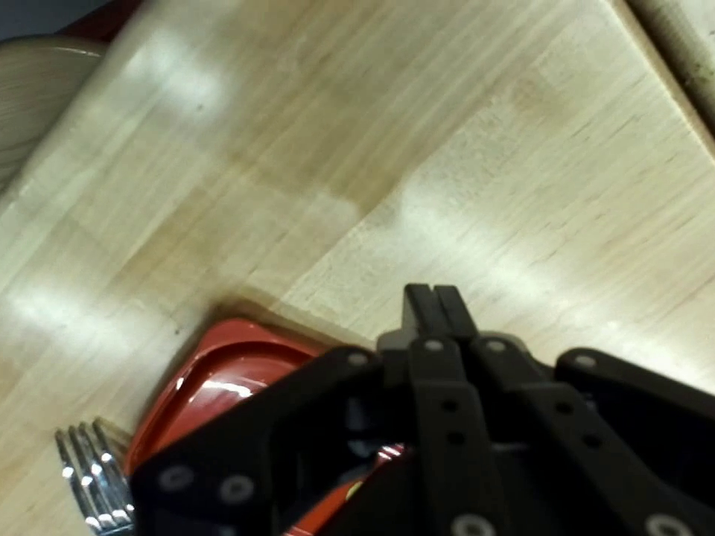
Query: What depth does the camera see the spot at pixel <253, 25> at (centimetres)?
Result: approx. 16.6 cm
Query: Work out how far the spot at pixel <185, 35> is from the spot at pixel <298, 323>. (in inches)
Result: approx. 4.4 in
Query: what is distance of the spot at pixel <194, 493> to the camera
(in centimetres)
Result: approx. 8.2 cm
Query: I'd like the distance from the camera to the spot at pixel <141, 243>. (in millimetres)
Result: approx. 196 mm
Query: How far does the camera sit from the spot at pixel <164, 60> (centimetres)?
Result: approx. 16.8 cm
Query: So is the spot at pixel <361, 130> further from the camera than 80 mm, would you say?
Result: yes
